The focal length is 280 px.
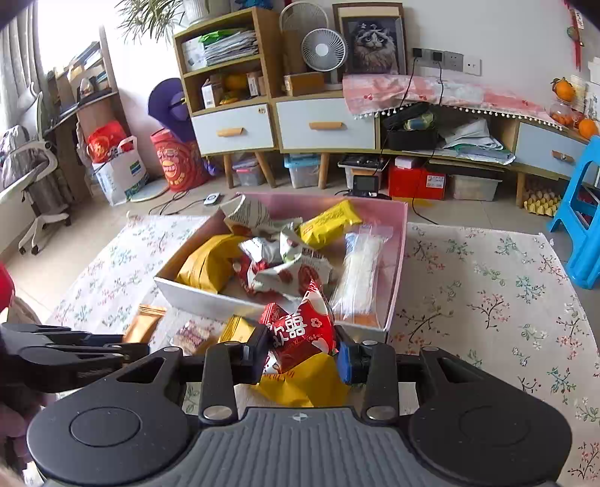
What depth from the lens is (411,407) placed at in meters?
0.18

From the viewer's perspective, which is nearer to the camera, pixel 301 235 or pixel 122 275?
pixel 301 235

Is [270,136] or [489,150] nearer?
[489,150]

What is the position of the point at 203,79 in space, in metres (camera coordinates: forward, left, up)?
(0.949, 0.420, 0.797)

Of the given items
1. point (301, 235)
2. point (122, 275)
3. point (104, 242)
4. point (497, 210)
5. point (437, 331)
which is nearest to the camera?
point (437, 331)

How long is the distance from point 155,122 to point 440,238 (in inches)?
64.56

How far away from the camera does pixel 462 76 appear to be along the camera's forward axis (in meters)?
0.81

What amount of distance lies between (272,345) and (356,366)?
1.73 inches

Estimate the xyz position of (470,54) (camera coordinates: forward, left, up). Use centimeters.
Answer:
(73.2, -69.1, 86.2)

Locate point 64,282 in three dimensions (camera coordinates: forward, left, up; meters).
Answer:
(0.945, 1.103, -0.083)

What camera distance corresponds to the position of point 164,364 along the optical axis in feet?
0.25

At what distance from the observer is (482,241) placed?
317 millimetres

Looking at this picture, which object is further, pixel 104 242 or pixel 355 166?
pixel 104 242

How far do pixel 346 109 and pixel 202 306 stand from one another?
0.85 m

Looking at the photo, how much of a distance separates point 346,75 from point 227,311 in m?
1.05

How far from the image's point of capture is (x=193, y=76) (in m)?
0.91

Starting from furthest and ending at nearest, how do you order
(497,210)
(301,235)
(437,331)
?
1. (497,210)
2. (301,235)
3. (437,331)

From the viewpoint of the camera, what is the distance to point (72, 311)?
31.8 cm

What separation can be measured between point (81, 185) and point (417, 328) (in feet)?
7.81

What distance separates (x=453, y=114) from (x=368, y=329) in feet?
3.25

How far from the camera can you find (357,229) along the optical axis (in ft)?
0.93

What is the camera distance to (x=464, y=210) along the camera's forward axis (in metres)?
0.91

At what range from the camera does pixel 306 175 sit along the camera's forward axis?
1.12 metres
